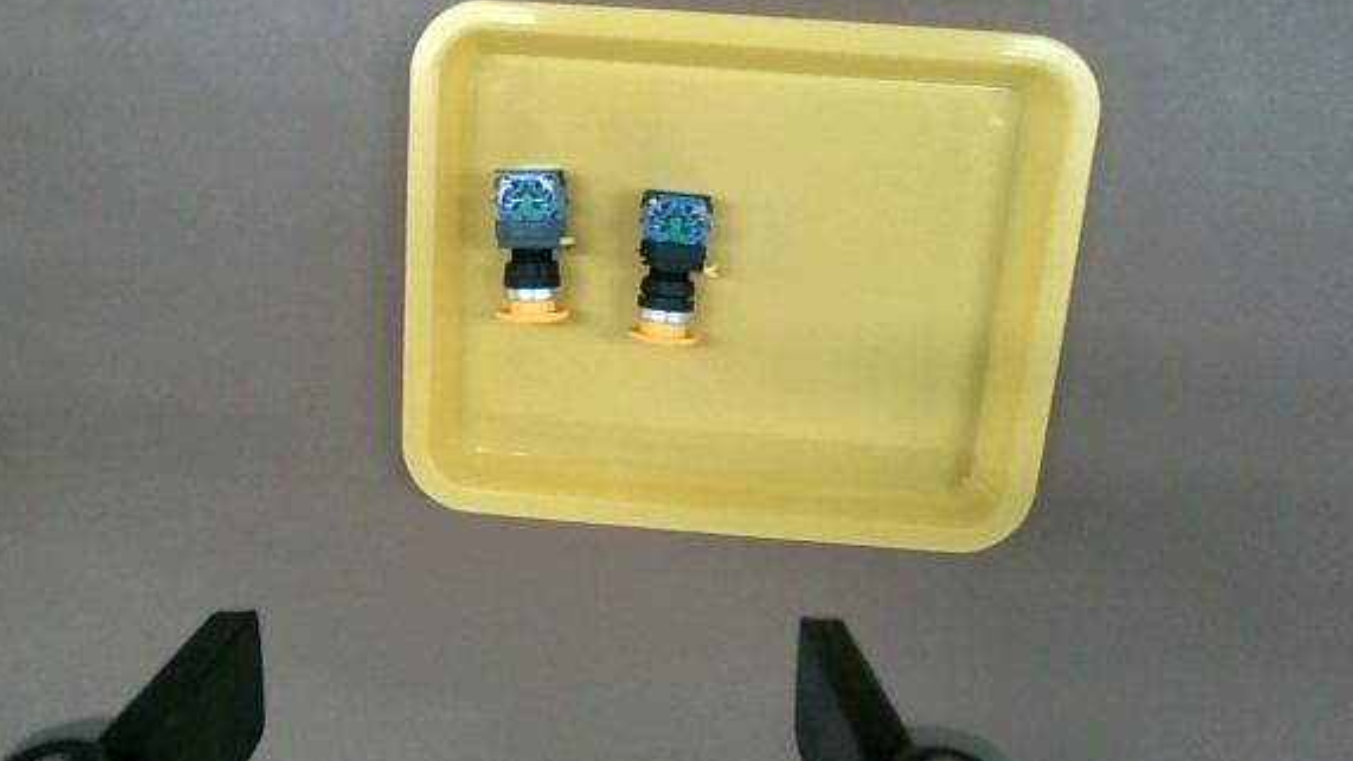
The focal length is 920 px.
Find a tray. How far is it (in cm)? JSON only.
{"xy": [892, 171], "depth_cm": 47.2}
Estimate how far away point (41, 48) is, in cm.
48.6
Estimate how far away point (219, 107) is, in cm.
48.7
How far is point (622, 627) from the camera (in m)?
0.53
